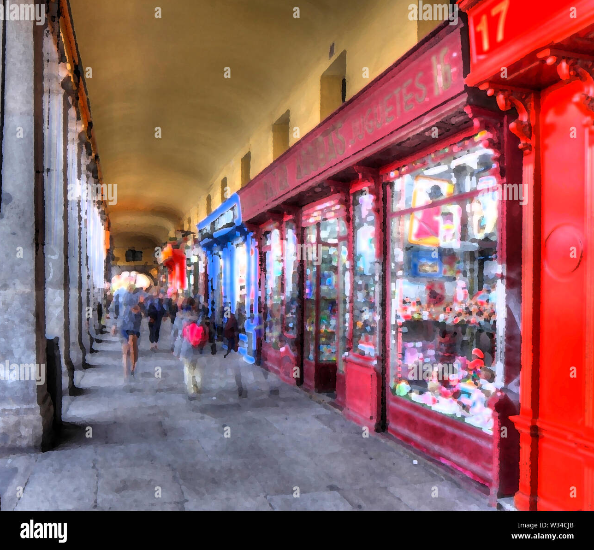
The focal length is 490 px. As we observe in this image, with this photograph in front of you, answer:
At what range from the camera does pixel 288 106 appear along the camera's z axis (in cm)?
1096

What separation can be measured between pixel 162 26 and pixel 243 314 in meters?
7.52

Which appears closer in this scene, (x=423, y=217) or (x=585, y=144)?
(x=585, y=144)

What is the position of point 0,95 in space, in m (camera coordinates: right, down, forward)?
(-3.58, -2.17, 5.97)

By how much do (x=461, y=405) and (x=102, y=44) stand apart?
8865 mm

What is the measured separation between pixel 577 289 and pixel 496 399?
122 cm

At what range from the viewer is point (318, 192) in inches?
336

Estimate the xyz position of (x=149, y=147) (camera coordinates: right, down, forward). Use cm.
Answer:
(-497, -428, 1662)

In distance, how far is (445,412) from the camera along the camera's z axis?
543 centimetres

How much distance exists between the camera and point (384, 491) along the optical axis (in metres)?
4.62

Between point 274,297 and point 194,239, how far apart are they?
36.6 feet

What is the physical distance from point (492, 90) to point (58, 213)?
807 centimetres

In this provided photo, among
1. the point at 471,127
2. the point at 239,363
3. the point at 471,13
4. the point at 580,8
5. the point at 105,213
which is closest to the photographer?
the point at 580,8

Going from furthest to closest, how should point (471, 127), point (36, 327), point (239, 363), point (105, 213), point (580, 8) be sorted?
1. point (105, 213)
2. point (239, 363)
3. point (36, 327)
4. point (471, 127)
5. point (580, 8)

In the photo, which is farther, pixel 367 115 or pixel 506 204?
pixel 367 115

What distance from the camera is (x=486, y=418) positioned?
4822 millimetres

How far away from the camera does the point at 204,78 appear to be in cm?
1060

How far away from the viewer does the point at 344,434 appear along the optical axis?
21.0ft

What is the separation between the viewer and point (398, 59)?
5.19 meters

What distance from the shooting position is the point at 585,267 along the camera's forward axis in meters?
3.68

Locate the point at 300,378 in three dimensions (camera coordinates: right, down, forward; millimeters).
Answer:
(75, 1972, 9401)

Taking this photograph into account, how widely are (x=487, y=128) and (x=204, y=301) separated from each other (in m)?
16.5

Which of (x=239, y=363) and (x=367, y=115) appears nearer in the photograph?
(x=367, y=115)
